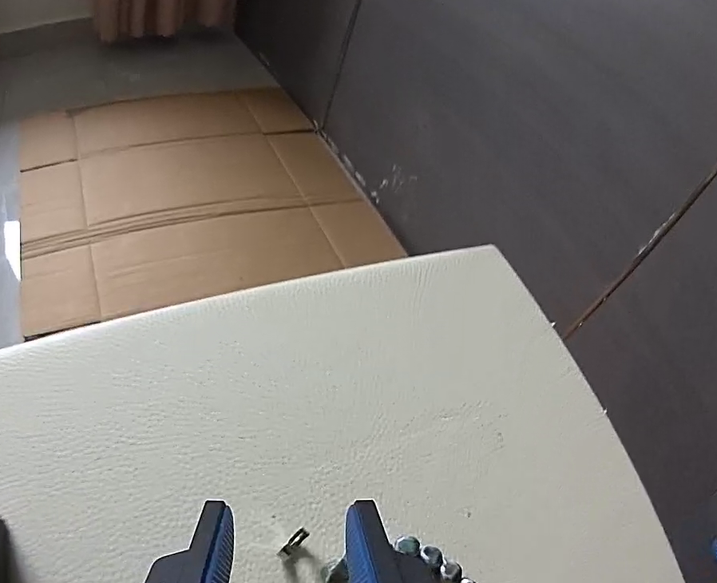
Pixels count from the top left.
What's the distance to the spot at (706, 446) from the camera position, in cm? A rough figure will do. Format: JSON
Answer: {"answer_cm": 46}
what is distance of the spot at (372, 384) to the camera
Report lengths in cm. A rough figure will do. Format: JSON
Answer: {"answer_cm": 20}
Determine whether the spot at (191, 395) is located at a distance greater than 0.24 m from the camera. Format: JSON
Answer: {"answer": false}
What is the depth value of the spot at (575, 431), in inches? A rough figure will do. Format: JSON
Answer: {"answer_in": 9}
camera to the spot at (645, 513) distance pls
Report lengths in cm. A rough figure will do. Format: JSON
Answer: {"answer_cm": 20}
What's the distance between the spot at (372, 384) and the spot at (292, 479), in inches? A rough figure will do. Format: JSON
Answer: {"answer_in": 2}
